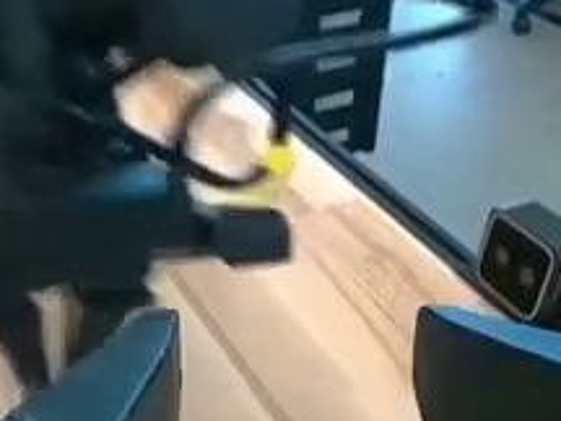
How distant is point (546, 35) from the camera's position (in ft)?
8.741

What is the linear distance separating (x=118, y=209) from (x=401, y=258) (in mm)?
238

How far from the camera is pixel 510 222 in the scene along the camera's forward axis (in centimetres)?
42.0

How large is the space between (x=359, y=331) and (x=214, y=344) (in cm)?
7.3

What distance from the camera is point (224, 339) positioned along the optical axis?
419mm

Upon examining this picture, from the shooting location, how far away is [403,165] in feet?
6.553

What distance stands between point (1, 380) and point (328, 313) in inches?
6.48

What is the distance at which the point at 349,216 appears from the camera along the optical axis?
50.8 centimetres

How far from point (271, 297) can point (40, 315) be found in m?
0.167

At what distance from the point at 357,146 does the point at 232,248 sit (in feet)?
1.931

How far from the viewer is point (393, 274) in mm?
464

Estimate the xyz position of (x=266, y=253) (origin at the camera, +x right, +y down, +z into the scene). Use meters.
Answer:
(-0.006, 0.017, 0.334)

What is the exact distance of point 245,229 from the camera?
32.9cm

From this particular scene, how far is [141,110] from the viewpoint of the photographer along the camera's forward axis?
61.0cm

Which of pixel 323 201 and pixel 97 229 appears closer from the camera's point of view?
pixel 97 229

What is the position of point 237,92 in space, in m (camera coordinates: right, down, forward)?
(-0.033, -0.090, 0.637)

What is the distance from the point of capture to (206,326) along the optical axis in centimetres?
42.5

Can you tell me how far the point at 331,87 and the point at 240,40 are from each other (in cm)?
59.7

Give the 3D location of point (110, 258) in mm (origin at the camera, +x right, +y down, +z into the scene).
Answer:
(-57, 16, 280)
